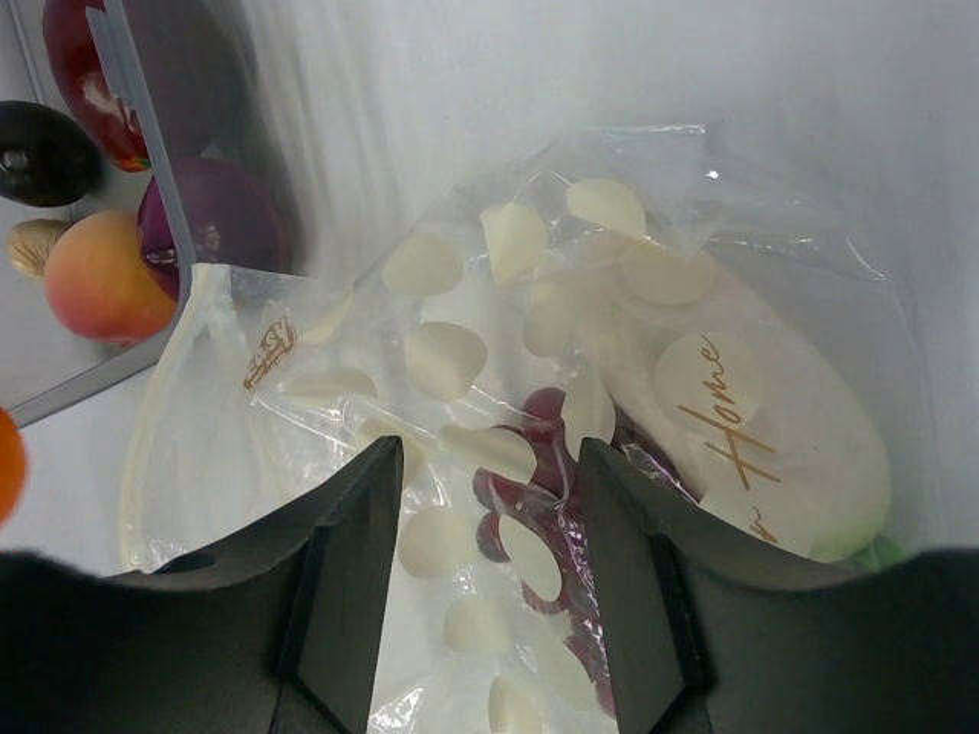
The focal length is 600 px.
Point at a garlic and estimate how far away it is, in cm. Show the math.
Position in the image: (32, 240)
Opposite edges: (18, 269), (46, 218)
Span in the image = sqrt((46 - 18)^2 + (269 - 218)^2) = 58 px
Actual span: about 3.8 cm
Depth = focal length * actual span / span in the image = 600 * 3.8 / 58 = 39.3 cm
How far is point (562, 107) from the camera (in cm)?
23.4
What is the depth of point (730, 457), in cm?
16.4
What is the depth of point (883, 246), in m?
0.188
